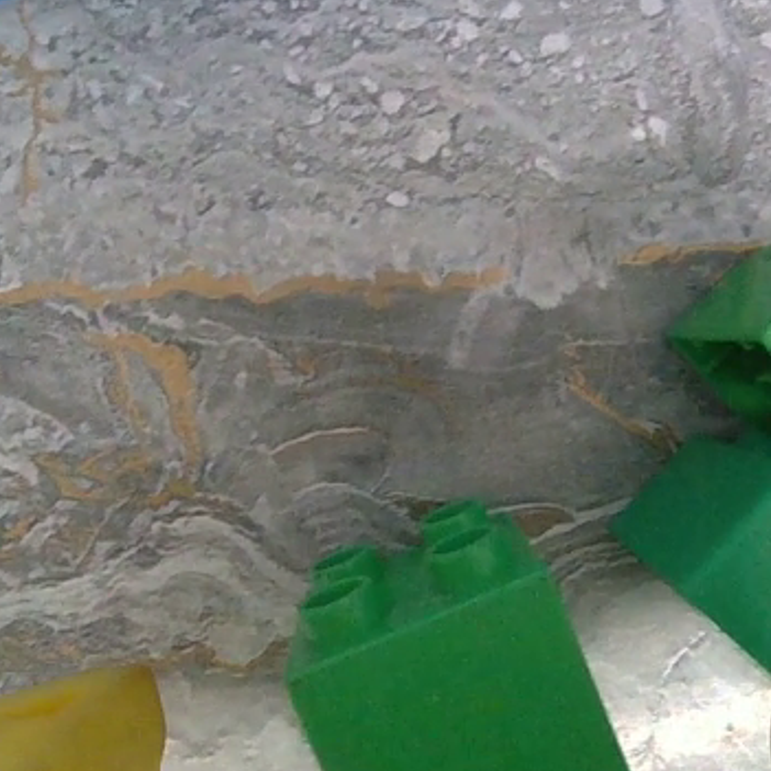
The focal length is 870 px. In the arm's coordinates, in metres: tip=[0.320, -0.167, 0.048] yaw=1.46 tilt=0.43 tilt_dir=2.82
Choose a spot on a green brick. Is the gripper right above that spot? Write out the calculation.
Green brick: pixel (475, 728)
Going straight down, the gripper lands at: (463, 710)
Offset right in the image ≈ 0.001 m
Offset up in the image ≈ -0.003 m
Image right, in the arm's axes = (cos(yaw), sin(yaw)) = (cos(1.46), sin(1.46)) = (0.111, 0.994)
Image up, in the arm's axes = (-sin(yaw), cos(yaw)) = (-0.994, 0.111)
Move = offset right · image right + offset up · image up = 0.001 · (0.111, 0.994) + (-0.003) · (-0.994, 0.111) = (0.003, 0.001) m
Target = tip + move = (0.320, -0.167) + (0.003, 0.001) = (0.323, -0.166) m
Length of the move = √(0.003² + 0.001²) = 0.003 m
Lined up (within 0.02 m)? 0.003 < 0.02, so yes
